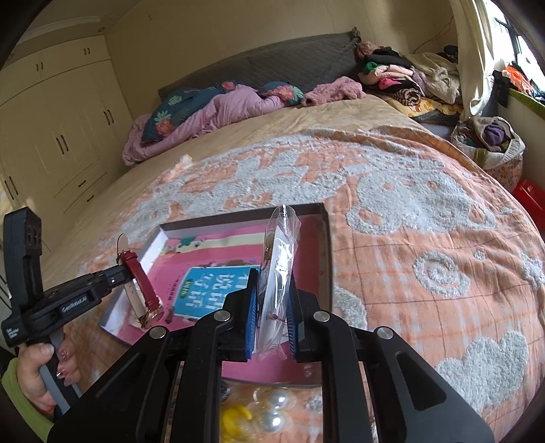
How far are the surface at [267, 309] and the surface at [277, 107] from each other in millimeters?
approx. 1438 mm

Estimate the camera's range to the surface at [277, 107]. In millimeters, please.
approx. 1268 mm

Less than 50 mm from the camera: is that where the surface at [267, 309] is? Yes or no?
no

i need the depth for the surface at [376, 61]
In millimeters, please.
approx. 1056 mm

Depth comparison between the surface at [415, 226] and the surface at [98, 191]: which is farther?
the surface at [98, 191]

Depth reading at the surface at [270, 124] in millimeters?
approx. 949 mm

How far does the surface at [374, 197] sit from the surface at [270, 124] in millimeters?
approx. 794 mm

Estimate the camera's range to the surface at [374, 197]. In millimeters, please.
approx. 313 mm

